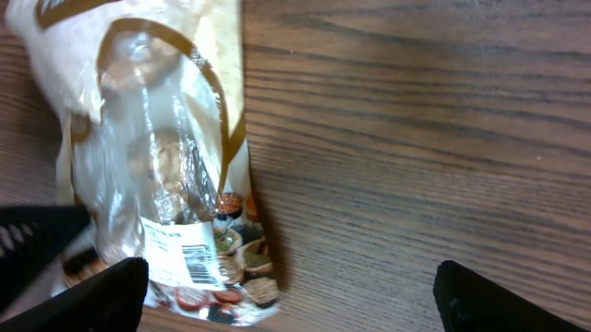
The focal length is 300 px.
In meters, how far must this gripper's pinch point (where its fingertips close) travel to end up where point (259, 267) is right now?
0.070

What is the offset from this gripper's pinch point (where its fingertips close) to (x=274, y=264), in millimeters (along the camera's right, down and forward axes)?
(-10, 22, 77)

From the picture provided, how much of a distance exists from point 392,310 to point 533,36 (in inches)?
5.25

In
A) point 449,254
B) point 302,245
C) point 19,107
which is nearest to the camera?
point 449,254

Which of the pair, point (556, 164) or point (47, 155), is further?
point (47, 155)

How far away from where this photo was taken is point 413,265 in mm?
142

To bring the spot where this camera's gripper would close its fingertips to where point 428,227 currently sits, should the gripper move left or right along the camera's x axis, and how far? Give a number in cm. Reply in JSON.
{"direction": "right", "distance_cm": 6.1}

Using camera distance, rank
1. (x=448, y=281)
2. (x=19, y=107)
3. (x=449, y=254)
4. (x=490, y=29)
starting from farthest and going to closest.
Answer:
(x=19, y=107) > (x=449, y=254) > (x=490, y=29) > (x=448, y=281)

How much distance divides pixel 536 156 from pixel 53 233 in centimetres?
24.1

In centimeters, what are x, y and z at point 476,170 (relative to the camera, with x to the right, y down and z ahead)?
(7.4, 0.2, 12.1)

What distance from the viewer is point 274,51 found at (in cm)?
13.7

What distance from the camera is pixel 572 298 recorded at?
0.398 feet

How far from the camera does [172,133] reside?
0.156 metres

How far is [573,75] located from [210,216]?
0.160 meters

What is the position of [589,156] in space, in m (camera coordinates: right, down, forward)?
(0.107, -0.003, 0.107)

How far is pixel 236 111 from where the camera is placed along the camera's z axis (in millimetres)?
148

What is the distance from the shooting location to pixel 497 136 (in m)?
0.115

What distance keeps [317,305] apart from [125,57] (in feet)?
0.555

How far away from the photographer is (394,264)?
0.145m

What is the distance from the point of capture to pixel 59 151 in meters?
0.213

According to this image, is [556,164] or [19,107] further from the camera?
[19,107]

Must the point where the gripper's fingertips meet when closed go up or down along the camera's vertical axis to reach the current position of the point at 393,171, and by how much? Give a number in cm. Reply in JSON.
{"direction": "up", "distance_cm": 3.2}

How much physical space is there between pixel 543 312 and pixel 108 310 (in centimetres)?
10.1

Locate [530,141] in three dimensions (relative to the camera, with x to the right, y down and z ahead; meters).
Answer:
(0.089, -0.009, 0.112)

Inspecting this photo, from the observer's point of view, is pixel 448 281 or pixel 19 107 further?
pixel 19 107

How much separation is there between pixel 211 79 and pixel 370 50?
0.075 m

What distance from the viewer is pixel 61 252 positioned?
0.571ft
